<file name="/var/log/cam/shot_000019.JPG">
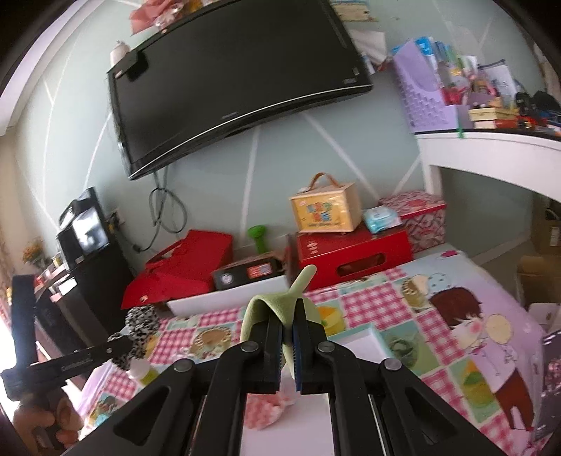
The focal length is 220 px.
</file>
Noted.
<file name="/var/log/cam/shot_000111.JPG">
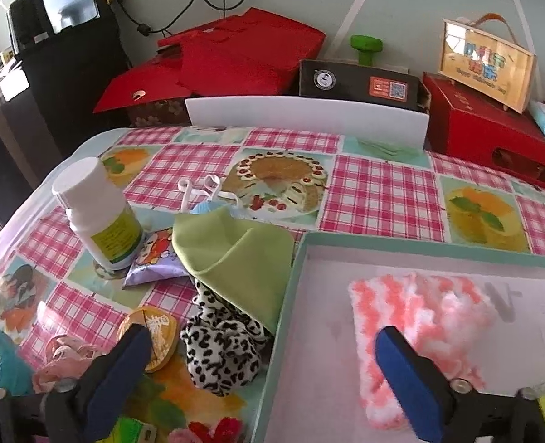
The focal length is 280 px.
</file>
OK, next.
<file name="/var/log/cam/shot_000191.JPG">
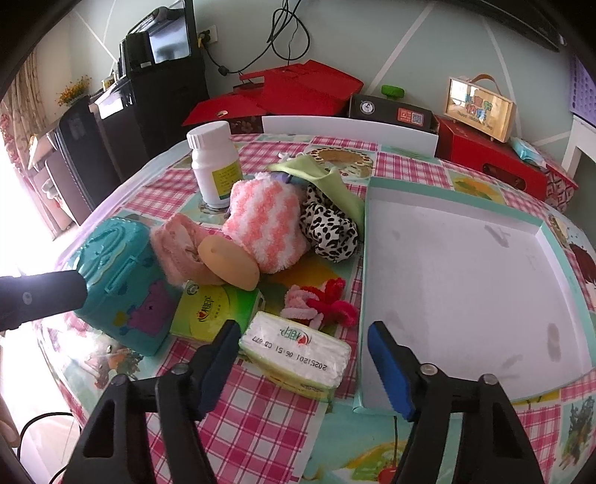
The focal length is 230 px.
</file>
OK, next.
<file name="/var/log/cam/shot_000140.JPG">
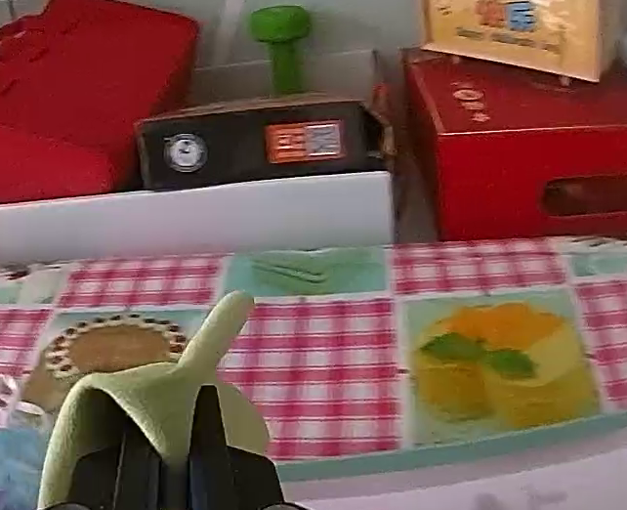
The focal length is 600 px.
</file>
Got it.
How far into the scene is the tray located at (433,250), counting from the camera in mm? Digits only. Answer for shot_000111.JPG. 192
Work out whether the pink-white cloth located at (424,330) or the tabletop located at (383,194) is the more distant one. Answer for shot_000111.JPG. tabletop
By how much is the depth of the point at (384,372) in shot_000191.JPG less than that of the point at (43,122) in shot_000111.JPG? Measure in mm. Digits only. 400
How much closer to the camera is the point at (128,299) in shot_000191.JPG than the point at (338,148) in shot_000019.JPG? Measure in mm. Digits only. 593
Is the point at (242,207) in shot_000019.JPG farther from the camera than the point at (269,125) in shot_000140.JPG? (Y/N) Y
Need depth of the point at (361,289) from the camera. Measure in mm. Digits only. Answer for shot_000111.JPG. 156
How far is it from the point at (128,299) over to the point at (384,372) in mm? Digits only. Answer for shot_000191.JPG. 151
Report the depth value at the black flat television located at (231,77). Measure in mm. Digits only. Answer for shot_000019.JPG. 493
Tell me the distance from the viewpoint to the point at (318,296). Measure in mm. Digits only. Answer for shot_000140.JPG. 401
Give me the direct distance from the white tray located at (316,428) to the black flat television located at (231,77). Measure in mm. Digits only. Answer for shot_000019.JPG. 838
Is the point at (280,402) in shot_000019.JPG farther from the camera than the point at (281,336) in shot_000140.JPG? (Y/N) N
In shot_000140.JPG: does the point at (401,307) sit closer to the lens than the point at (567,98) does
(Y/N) Y
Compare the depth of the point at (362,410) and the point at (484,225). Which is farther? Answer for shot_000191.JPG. point at (484,225)
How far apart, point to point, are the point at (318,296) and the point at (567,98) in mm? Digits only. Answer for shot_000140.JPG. 323
